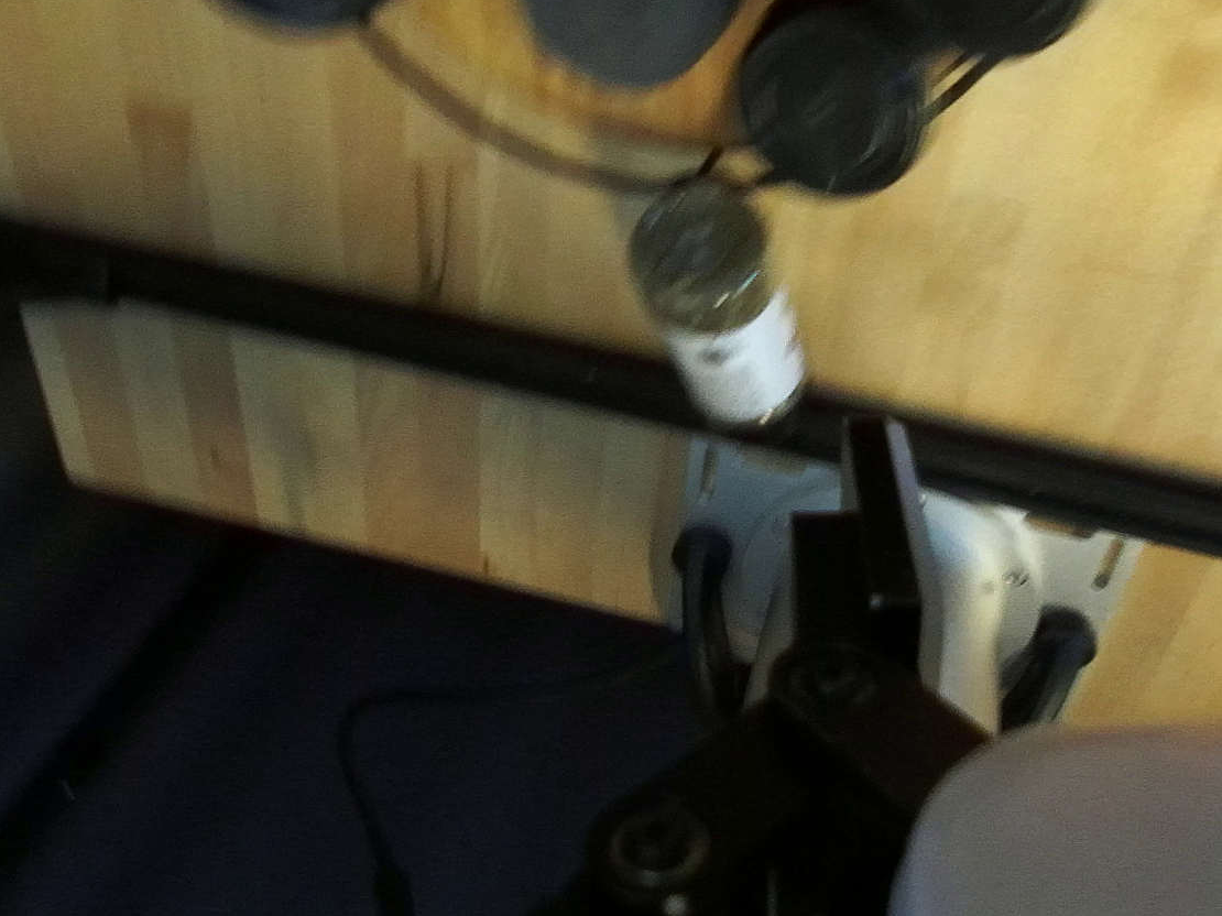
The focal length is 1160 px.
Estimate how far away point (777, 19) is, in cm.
24.6
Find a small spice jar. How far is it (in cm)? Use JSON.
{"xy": [744, 363], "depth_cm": 37.9}
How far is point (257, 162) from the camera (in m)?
0.447
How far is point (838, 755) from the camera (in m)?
0.097
